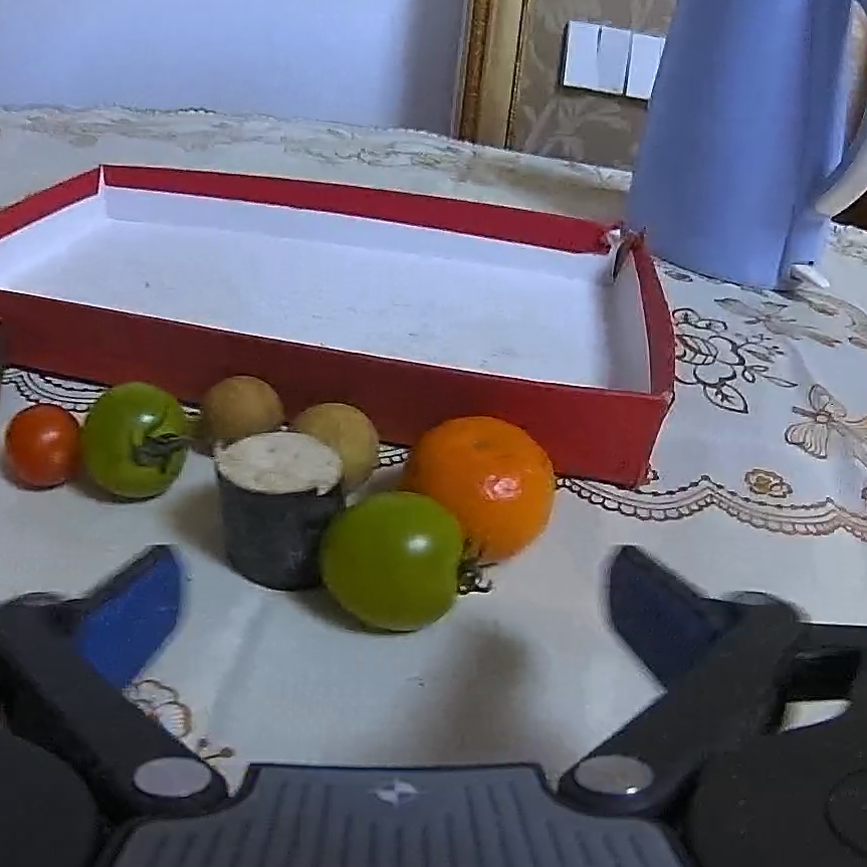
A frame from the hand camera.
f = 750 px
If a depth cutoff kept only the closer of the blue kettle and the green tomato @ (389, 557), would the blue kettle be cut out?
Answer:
yes
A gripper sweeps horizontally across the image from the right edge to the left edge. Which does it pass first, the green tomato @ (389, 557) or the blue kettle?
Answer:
the blue kettle
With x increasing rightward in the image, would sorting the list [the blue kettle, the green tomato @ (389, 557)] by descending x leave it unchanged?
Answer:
yes
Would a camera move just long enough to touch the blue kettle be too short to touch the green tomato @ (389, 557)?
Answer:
no
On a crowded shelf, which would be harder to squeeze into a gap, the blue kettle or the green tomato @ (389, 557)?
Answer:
the blue kettle
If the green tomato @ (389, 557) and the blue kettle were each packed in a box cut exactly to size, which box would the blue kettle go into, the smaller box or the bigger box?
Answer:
the bigger box
